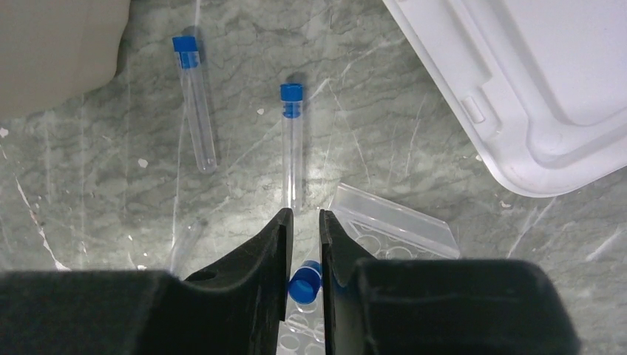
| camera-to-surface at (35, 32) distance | 13.2cm |
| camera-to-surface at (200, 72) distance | 19.3cm |
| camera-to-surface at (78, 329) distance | 3.0cm |
